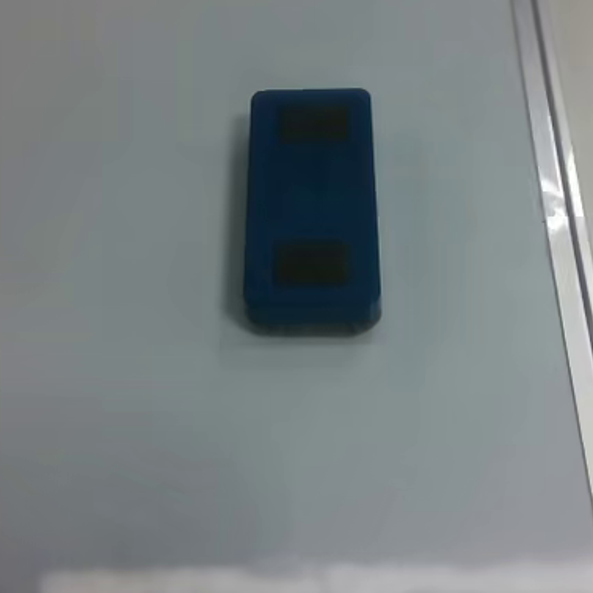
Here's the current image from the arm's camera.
To be level with the whiteboard at pixel <38, 76>, the gripper must still advance 36.9 cm.
The forward offset of the board eraser at pixel <314, 212> from the gripper's fingertips along the gripper's pointing direction is 25.6 cm.
Aligning the TCP with the whiteboard at pixel <38, 76> requires a shift to the left.
